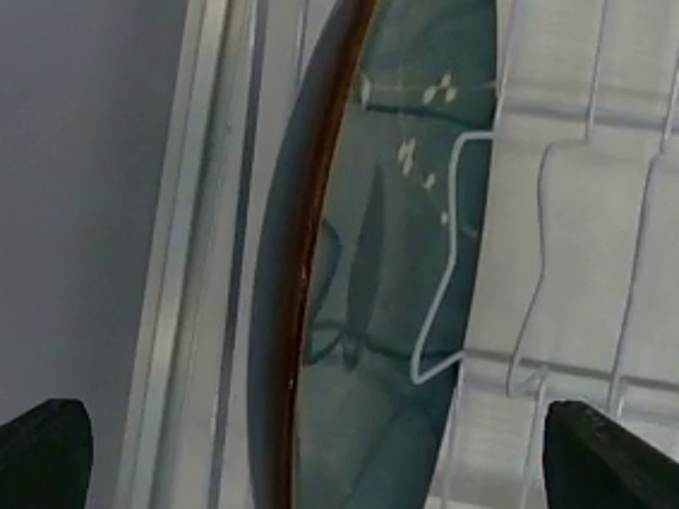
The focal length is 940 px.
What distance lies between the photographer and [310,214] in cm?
17.0

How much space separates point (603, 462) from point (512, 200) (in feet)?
0.87

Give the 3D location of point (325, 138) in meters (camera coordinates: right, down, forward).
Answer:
(-0.003, -0.021, 0.171)

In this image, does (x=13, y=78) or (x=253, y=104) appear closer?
(x=13, y=78)

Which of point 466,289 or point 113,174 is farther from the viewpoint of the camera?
point 113,174

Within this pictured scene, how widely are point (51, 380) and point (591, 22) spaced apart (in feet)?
0.83

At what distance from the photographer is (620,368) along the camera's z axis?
36.4cm

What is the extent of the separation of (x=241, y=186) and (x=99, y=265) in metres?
0.07

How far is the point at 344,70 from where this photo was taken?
17.5cm

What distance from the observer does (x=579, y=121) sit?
36.1 cm

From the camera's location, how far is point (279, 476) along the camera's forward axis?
17.6 centimetres

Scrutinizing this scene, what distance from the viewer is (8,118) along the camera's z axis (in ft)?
1.06

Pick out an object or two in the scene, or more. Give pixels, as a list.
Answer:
- upright teal plate [368,279]

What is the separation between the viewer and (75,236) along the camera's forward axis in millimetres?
377

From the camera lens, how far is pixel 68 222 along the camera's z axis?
370 mm

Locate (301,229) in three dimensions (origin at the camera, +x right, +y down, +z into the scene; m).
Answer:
(-0.007, -0.004, 0.170)

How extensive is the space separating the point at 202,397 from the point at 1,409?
9.3cm

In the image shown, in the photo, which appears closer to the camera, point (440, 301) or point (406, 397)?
point (406, 397)
